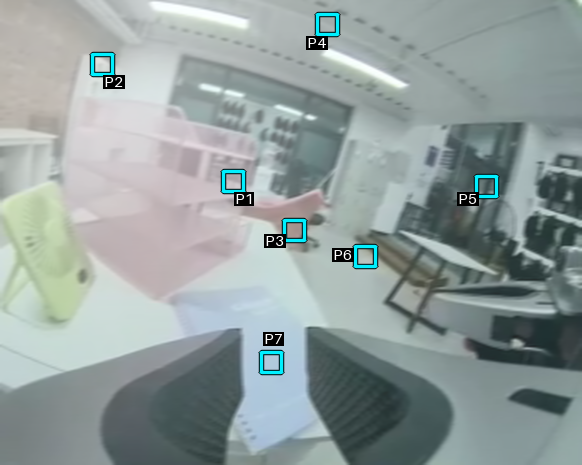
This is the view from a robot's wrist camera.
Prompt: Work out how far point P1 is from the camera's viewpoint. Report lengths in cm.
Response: 46 cm.

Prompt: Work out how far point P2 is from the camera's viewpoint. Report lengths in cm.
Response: 249 cm.

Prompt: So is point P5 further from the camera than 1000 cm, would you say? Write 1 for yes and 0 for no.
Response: 0

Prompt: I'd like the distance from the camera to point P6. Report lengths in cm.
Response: 382 cm.

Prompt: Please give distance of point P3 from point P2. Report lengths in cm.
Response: 381 cm.

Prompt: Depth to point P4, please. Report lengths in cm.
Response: 214 cm.

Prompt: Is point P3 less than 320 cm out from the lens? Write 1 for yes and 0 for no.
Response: 1

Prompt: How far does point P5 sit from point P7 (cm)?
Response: 756 cm.

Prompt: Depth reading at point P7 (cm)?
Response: 31 cm.

